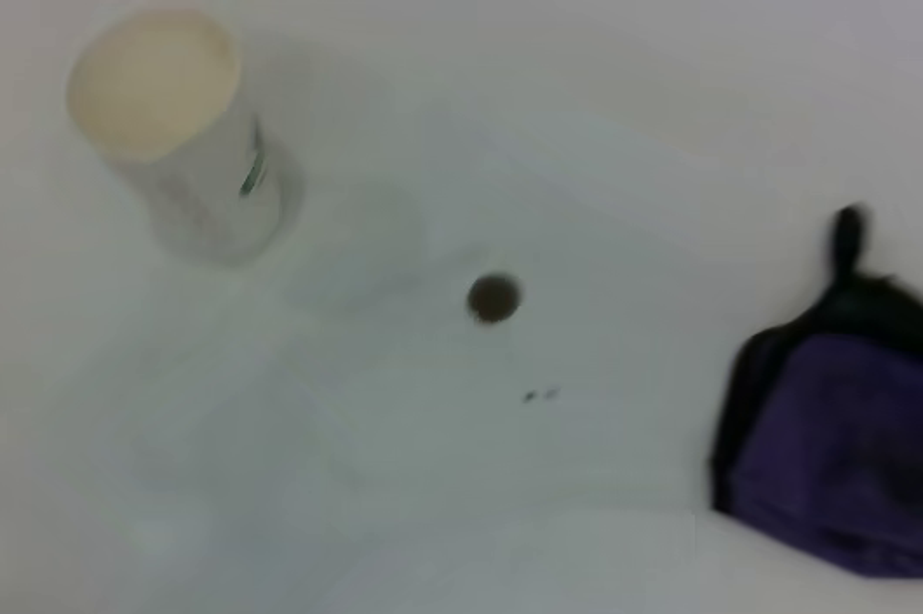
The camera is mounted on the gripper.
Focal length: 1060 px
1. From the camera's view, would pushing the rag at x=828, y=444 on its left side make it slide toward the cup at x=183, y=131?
no
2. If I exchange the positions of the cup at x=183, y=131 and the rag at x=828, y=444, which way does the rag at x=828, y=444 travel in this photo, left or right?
left
